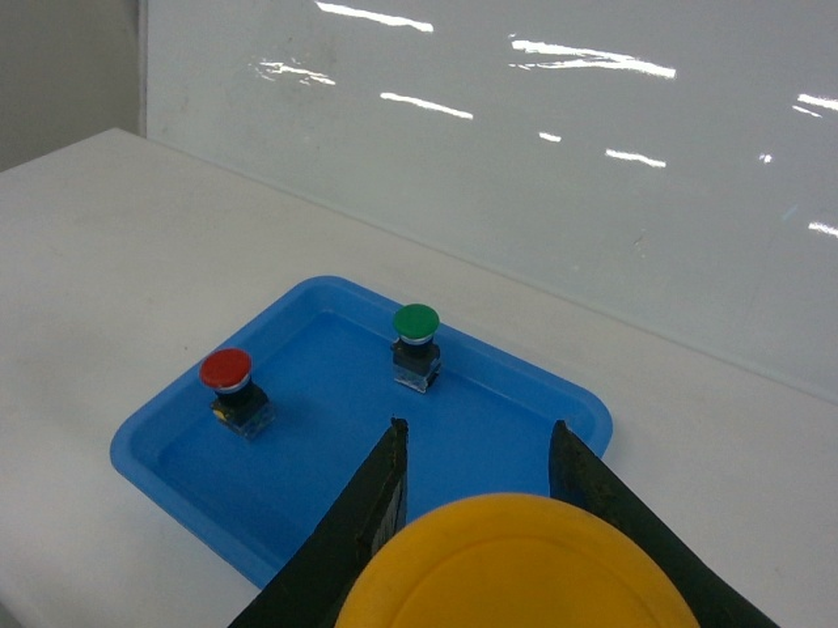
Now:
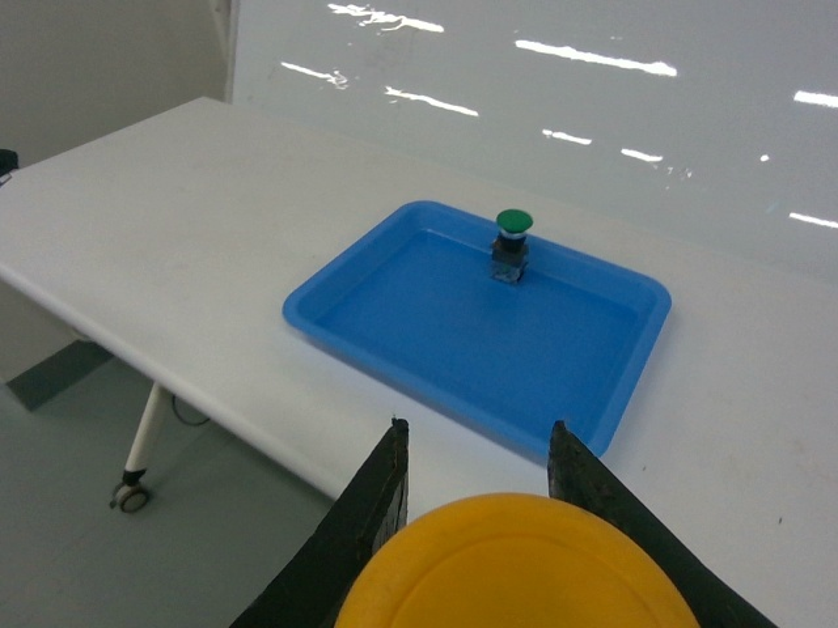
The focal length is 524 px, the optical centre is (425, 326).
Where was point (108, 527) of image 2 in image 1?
hidden
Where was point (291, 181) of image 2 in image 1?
[186, 240]
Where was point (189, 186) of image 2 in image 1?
[64, 247]
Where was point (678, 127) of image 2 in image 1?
[634, 186]
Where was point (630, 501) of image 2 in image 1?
on the gripper
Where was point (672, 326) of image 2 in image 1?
[615, 454]
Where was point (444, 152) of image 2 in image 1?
[370, 202]
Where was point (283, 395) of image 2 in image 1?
[96, 571]
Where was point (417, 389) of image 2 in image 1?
[255, 580]
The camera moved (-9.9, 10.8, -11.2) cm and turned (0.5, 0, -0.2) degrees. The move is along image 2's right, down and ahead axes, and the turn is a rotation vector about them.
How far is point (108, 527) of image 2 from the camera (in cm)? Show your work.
In image 1: hidden, so can't triangulate
Depth ≈ 112.4 cm
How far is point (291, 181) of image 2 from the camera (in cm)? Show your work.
In image 1: (186, 240)
Lens distortion: small
Without the rotation = (186, 240) rotated by (-0.5, 0, 0.2) degrees = (187, 244)
Shift in x = 187 - 291 = -104 px
Pixels from centre = 187 - 425 = -238 px
Depth = (focal length × move right - pixels from centre × move ahead) / shift = (524 × (-9.9) - (-238) × (-11.2)) / (-104) = (-5187.6 - 2665.6) / (-104) = -7853.2 / (-104) = 75.5 cm
